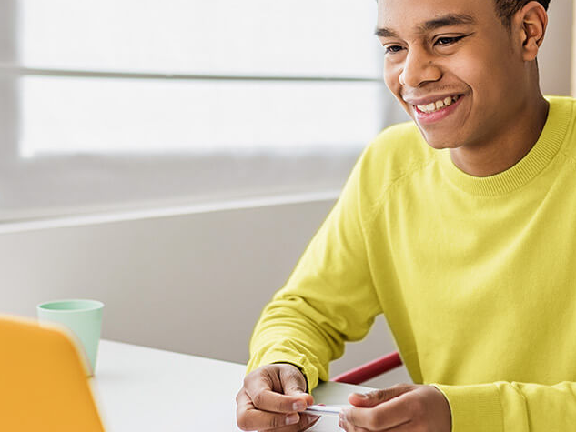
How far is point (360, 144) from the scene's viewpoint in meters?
2.57

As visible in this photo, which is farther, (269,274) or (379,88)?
(379,88)

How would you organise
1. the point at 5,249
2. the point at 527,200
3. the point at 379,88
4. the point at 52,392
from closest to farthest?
the point at 52,392
the point at 527,200
the point at 5,249
the point at 379,88

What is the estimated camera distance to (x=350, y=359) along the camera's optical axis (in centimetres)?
239

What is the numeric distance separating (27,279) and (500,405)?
87cm

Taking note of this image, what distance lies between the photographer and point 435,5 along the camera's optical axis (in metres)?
1.24

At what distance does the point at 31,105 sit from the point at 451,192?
798mm

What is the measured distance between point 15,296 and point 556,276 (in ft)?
2.77

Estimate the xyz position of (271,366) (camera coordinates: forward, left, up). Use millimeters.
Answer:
(1197, 19, -181)

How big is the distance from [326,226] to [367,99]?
44.4 inches

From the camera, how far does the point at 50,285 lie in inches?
65.0

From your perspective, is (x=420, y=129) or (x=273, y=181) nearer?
(x=420, y=129)

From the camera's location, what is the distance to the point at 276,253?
2150mm

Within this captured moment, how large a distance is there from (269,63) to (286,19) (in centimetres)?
12

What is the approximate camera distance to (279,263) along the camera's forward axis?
7.09ft

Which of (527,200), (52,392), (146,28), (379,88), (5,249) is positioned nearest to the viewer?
(52,392)

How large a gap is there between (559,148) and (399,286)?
322 millimetres

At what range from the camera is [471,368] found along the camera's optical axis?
1.37 meters

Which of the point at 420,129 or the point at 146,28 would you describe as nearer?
the point at 420,129

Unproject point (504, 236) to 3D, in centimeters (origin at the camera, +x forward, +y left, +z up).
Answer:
(133, -30, -3)

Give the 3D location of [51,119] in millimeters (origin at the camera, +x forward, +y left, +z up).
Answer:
(1800, 426, 174)

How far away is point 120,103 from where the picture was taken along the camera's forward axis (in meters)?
1.93

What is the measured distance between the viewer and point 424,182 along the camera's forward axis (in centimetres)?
143
